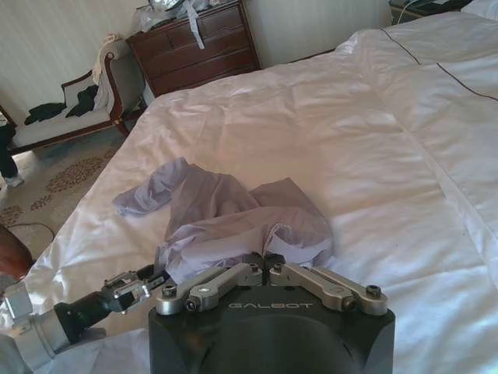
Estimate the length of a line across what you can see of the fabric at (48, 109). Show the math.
True size ≈ 48.9 cm
Edge pixels: (26, 117), (65, 105)
Size in pixels = √((65 − 26)² + (117 − 105)²) = 41 px
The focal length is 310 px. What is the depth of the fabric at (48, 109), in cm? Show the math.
Depth = focal length × true size ÷ size in pixels = 310 × 48.9 ÷ 41 = 369.7 cm
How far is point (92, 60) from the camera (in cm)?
349.8
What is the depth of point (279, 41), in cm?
334.9
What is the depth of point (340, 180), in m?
0.71
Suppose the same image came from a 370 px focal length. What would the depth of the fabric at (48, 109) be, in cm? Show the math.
Depth = focal length × true size ÷ size in pixels = 370 × 48.9 ÷ 41 = 441.3 cm
